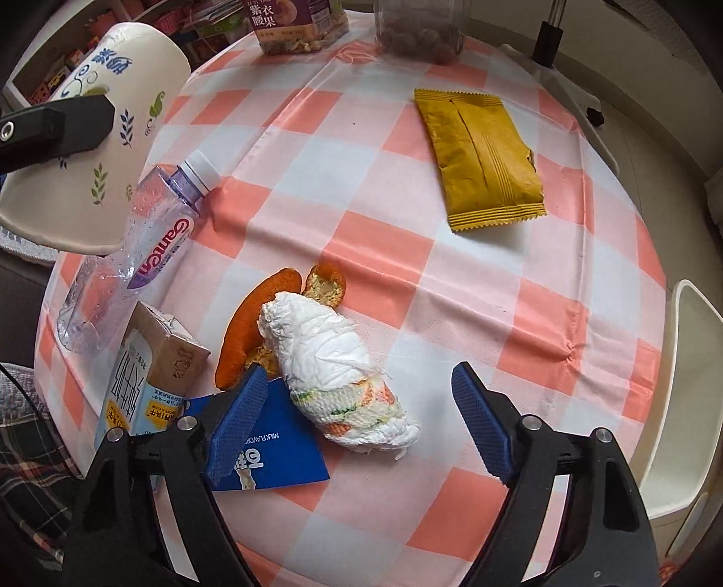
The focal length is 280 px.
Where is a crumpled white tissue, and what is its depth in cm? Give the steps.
Pixel: (335, 361)
Endpoints: (294, 404), (370, 355)
Apparent size = √((370 − 294)² + (404 − 355)²) = 90 px
True size ≈ 3.7 cm
Distance = focal length × true size ÷ apparent size = 280 × 3.7 ÷ 90 = 11.5 cm
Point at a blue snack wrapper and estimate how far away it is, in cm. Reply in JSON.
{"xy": [276, 456], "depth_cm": 11.2}
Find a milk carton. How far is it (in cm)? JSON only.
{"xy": [145, 384], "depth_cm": 10.2}
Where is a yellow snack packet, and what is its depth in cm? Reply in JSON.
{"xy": [484, 154], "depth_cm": 14.1}
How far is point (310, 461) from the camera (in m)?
0.112
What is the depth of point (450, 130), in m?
0.156
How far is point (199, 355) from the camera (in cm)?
13.2
